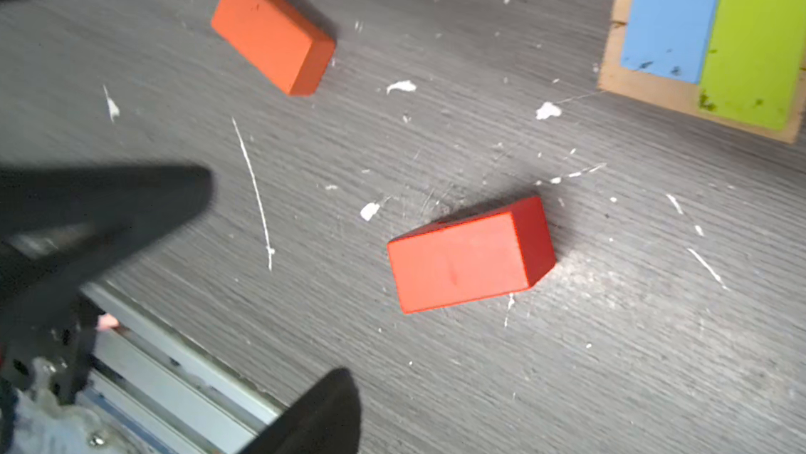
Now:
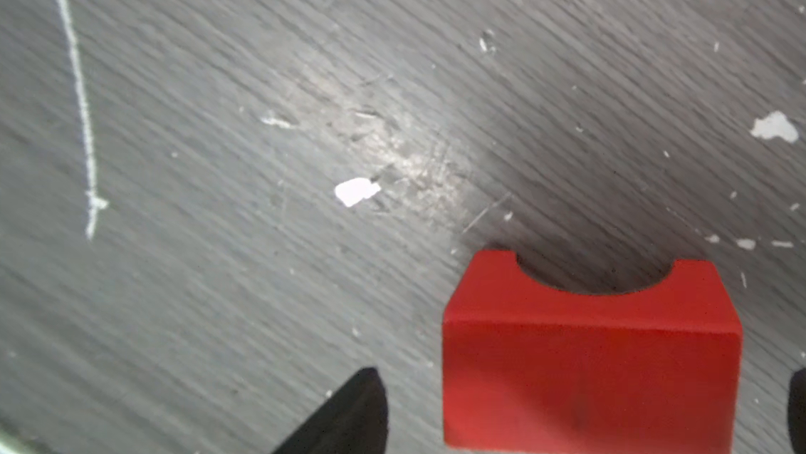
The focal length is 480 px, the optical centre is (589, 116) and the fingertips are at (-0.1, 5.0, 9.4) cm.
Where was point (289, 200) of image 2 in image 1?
[343, 225]
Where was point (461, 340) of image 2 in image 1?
[397, 255]
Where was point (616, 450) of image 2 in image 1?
[478, 295]
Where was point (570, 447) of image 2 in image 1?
[457, 298]
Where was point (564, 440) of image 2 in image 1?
[453, 294]
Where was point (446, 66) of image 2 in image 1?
[393, 134]
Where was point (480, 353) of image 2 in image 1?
[406, 257]
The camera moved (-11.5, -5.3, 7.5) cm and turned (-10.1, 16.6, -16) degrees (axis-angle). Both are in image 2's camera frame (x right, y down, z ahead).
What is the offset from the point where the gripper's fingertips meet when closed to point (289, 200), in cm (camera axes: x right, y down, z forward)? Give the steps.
Match in image 1: (343, 225)
Lens distortion: small
Corrected for the turn = (343, 225) rotated by (10.1, -16.6, 16) degrees = (122, 45)
Shift in x = 122 - 289 = -167 px
Pixels from centre = 122 - 589 = -467 px
Depth = (focal length * move right - pixels from centre * move ahead) / shift = (480 * (-11.5) - (-467) * 7.5) / (-167) = (-5520 - (-3502.5)) / (-167) = -2017.5 / (-167) = 12.1 cm
Right of the camera = (x - centre x) * depth / focal length = (289 - 589) * 12.1 / 480 = -7.6 cm
Down from the camera = (y - centre y) * depth / focal length = (200 - 116) * 12.1 / 480 = 2.1 cm
From the fingertips = (right, down, depth) - fingertips = (-7.6, 2.1, 12.1) - (-0.1, 5.0, 9.4) = (-7.5, -2.9, 2.7) cm
Between the fingers? no
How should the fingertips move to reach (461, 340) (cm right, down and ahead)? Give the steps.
Match in image 1: (397, 255)
Lens distortion: small
Corrected for the turn = (397, 255) rotated by (10.1, -16.6, 16) degrees = (192, 97)
Shift in x = 192 - 461 = -269 px
Pixels from centre = 192 - 589 = -397 px
Depth = (focal length * move right - pixels from centre * move ahead) / shift = (480 * (-11.5) - (-397) * 7.5) / (-269) = (-5520 - (-2977.5)) / (-269) = -2542.5 / (-269) = 9.5 cm
Right of the camera ≈ -2.5 cm
Down from the camera ≈ 4.1 cm
From the fingertips = (right, down, depth) - fingertips = (-2.5, 4.1, 9.5) - (-0.1, 5.0, 9.4) = (-2.4, -0.9, 0.1) cm
Between the fingers? maybe
